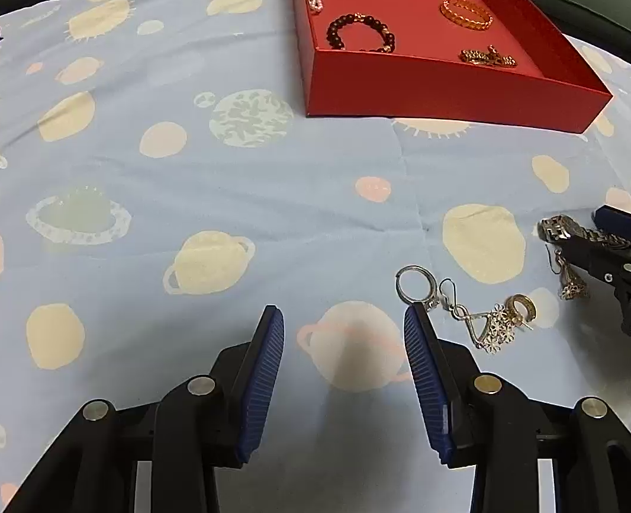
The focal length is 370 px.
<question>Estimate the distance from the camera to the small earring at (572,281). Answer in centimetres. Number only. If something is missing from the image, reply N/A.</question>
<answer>18.1</answer>
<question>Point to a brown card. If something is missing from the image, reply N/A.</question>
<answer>N/A</answer>
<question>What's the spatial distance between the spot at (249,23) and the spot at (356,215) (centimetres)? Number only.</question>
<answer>19.7</answer>
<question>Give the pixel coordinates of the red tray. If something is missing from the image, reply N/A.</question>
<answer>(438,97)</answer>
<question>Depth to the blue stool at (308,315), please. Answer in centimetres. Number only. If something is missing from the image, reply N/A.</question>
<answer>N/A</answer>
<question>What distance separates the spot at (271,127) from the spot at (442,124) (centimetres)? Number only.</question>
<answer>11.2</answer>
